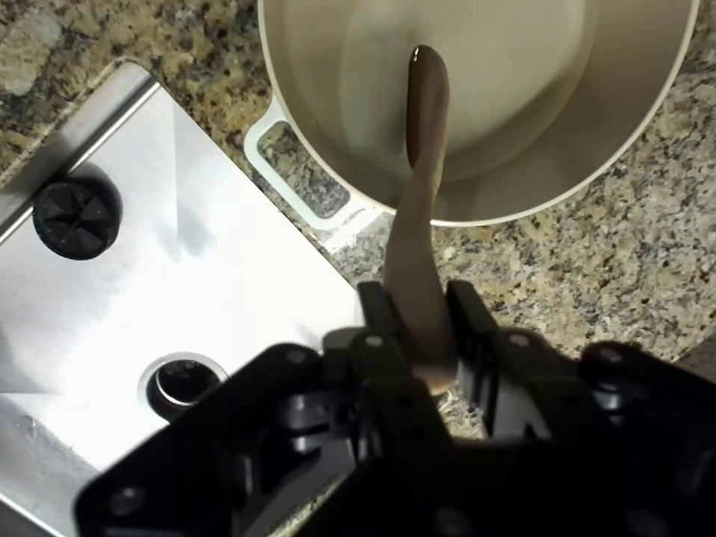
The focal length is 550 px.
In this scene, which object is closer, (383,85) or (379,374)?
(379,374)

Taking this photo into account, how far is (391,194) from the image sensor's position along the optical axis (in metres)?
0.371

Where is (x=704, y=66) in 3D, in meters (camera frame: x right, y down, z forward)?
(0.270, -0.158, 0.448)

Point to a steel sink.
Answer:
[138,245]

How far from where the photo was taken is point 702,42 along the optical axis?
0.442 meters

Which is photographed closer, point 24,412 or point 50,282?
point 50,282

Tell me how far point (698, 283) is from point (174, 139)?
0.516 meters

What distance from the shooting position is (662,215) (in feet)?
1.596

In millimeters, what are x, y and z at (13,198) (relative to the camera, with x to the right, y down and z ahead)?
(-310, -63, 472)

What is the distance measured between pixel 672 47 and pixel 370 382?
0.328 m

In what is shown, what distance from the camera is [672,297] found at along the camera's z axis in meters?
0.515

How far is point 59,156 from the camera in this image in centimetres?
48.6

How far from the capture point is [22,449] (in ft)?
2.104

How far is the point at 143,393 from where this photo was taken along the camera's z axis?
2.115 ft

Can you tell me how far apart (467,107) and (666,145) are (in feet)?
0.583

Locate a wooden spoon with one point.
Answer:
(414, 239)

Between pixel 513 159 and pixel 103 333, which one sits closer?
pixel 513 159

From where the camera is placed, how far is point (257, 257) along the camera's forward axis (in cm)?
60.5

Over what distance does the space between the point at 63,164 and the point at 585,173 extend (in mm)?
472
